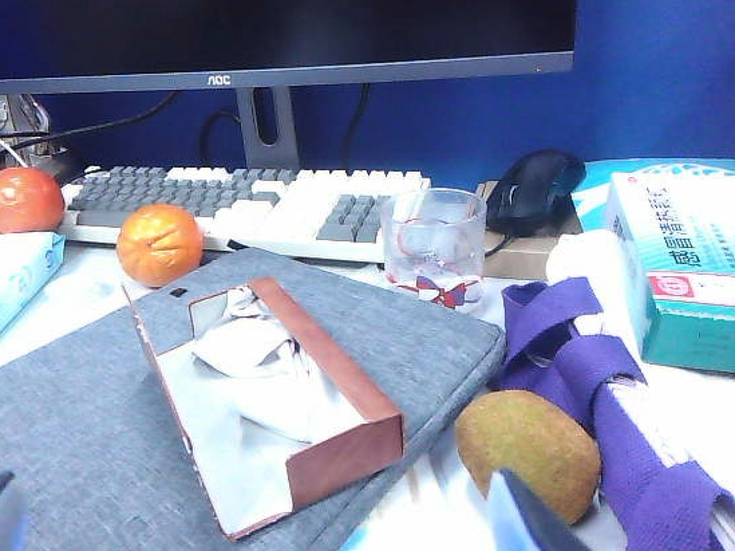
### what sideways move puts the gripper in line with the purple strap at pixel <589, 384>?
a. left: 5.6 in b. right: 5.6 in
b.

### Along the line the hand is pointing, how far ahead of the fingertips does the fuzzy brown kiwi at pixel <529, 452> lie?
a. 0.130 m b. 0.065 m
a.

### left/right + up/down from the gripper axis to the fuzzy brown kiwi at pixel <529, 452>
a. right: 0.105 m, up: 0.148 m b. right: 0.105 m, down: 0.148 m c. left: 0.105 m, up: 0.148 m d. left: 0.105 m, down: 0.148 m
b.

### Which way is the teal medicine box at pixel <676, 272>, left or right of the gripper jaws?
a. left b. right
b.

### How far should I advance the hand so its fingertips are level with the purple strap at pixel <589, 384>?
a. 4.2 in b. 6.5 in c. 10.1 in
b.

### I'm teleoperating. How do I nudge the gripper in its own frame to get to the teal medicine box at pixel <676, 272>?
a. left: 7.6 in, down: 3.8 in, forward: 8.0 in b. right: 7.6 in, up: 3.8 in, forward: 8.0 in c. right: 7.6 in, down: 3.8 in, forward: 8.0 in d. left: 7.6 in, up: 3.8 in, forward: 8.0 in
c.

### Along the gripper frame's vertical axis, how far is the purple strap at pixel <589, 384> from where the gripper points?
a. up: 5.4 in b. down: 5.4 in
b.

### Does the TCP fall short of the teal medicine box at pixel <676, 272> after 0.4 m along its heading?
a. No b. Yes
a.

